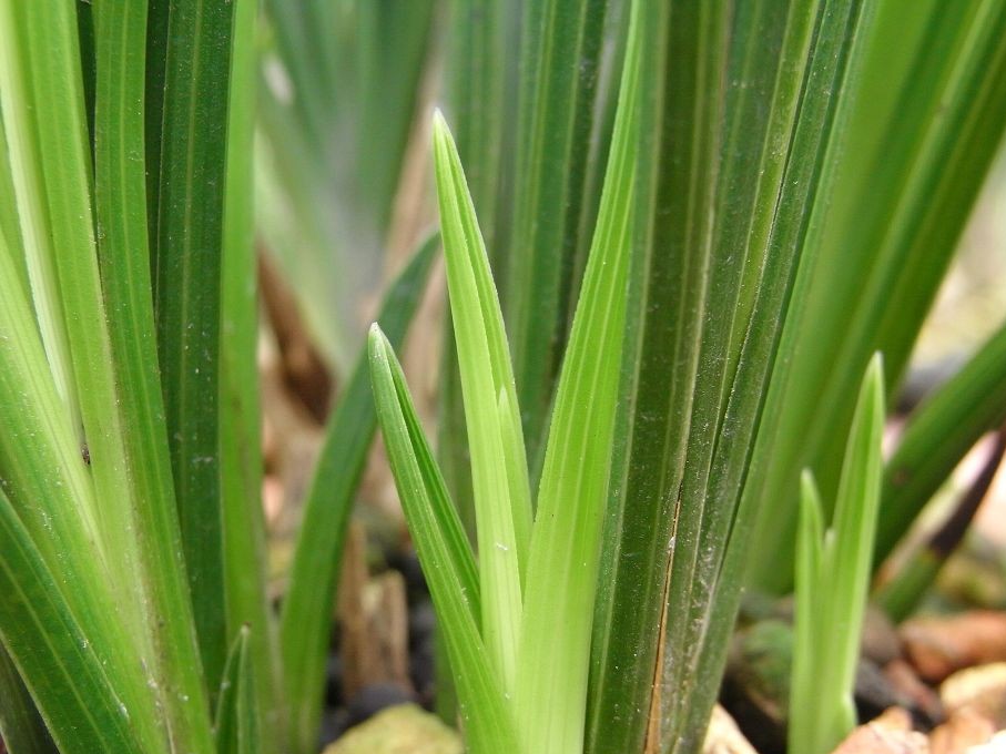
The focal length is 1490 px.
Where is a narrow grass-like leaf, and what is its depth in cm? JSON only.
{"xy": [484, 410], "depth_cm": 12.4}
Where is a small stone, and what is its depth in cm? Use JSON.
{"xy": [967, 642], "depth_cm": 19.7}
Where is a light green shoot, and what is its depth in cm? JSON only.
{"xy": [833, 592], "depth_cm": 14.8}
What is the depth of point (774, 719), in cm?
16.3
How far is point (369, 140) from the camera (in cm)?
24.1
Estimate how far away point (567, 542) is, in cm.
12.4
